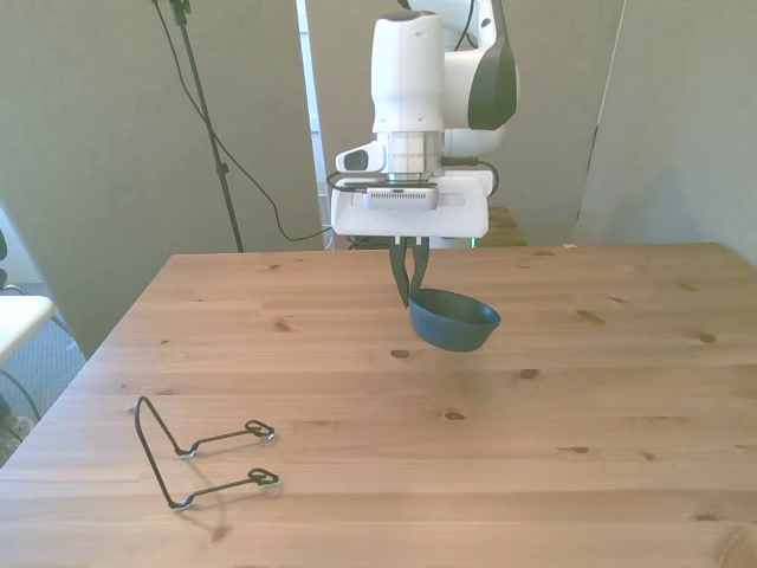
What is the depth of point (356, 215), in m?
0.585
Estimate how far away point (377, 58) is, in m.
0.512
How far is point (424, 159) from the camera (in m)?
0.529
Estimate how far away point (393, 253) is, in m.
0.595
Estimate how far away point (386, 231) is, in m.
0.582
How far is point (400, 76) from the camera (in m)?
0.502
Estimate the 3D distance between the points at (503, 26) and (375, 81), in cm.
21.8
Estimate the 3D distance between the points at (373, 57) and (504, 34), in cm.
19.9
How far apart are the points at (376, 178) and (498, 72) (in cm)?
19.1
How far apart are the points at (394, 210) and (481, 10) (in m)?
0.313
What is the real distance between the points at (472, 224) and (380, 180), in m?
0.123
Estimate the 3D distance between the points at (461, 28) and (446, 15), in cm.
2.9
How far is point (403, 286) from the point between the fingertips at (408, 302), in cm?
2.7
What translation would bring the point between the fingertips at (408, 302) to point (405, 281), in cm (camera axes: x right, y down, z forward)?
-0.6, -2.8, -1.9
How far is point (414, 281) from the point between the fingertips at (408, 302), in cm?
3.6
